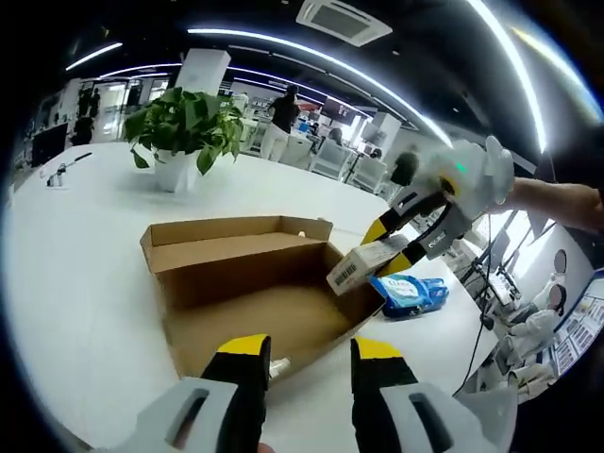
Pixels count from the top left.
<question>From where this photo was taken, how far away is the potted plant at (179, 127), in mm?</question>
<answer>I'd estimate 307 mm.</answer>
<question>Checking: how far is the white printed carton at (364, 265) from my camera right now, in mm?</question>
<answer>Looks like 189 mm.</answer>
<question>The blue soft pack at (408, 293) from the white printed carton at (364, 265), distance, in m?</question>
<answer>Roughly 0.290 m in a straight line.</answer>
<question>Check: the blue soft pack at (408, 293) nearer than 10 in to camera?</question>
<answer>No</answer>
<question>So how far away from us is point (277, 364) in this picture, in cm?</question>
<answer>About 21.2 cm from the camera.</answer>
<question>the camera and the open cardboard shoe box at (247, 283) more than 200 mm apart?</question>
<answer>Yes</answer>
